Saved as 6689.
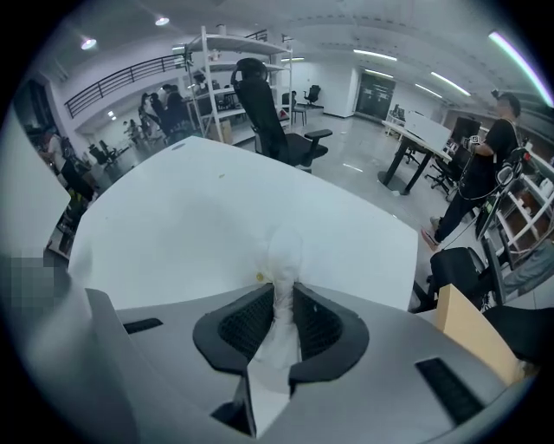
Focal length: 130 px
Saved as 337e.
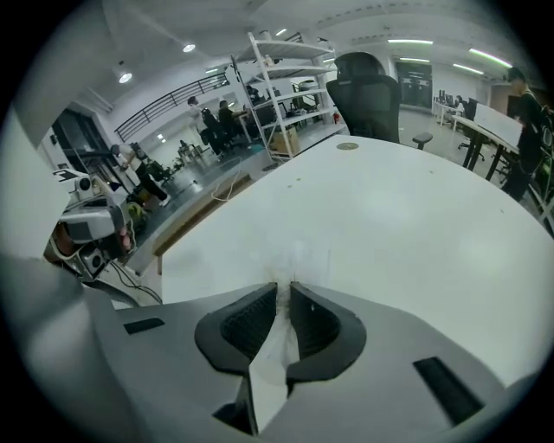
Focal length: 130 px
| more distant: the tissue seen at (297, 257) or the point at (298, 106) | the point at (298, 106) |
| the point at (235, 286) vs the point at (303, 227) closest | the point at (235, 286) |
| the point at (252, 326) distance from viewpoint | 3 inches |
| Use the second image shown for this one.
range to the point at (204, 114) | 87 inches |
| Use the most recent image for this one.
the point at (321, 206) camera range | 7 inches |
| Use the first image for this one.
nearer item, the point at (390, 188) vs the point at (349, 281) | the point at (349, 281) |
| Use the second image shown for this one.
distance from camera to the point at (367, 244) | 5 inches |
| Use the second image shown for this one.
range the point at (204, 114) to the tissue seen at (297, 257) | 145 inches |
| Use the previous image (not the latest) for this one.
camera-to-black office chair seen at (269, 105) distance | 22 inches |
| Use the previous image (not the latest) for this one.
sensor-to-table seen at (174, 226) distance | 6 inches |
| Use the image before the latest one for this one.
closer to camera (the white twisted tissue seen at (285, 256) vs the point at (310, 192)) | the white twisted tissue seen at (285, 256) |
